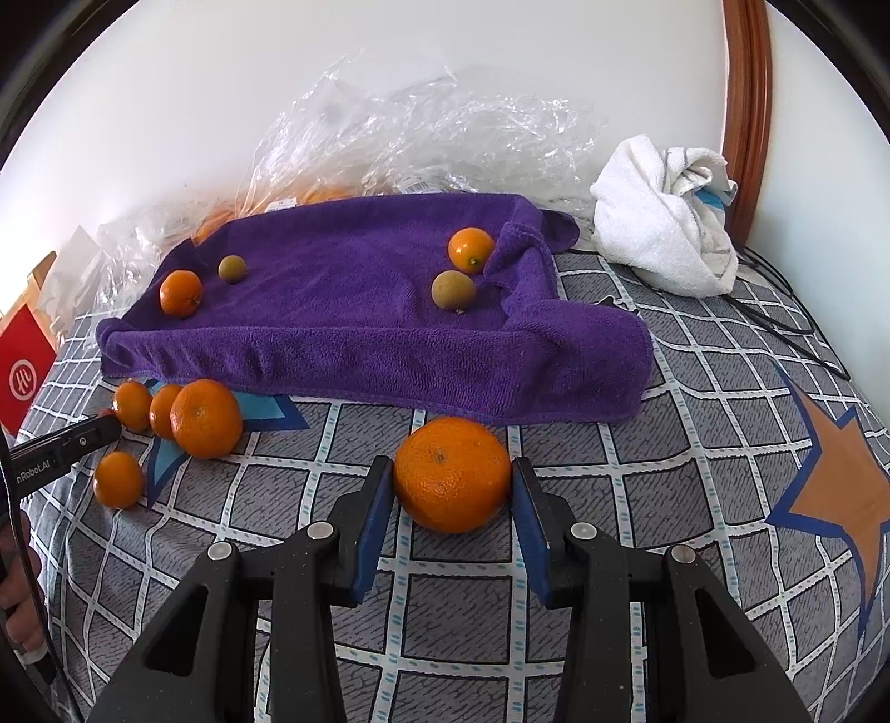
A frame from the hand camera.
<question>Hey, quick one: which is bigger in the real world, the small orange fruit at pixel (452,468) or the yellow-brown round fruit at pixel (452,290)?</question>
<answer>The small orange fruit.</answer>
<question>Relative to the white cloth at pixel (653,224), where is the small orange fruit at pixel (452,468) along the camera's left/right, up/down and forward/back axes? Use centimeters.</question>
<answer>Left by 14cm, down by 14cm and back by 9cm.</answer>
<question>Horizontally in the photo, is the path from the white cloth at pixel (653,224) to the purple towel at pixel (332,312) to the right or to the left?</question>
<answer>Left.</answer>
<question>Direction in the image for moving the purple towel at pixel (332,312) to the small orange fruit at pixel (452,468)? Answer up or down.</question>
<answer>Down.</answer>
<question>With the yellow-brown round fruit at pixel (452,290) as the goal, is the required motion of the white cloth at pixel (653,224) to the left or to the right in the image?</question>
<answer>Left.</answer>
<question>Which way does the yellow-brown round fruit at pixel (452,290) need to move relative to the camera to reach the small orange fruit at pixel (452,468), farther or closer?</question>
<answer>Closer.</answer>
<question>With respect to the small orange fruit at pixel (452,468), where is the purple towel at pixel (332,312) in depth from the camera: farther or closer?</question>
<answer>Farther.</answer>
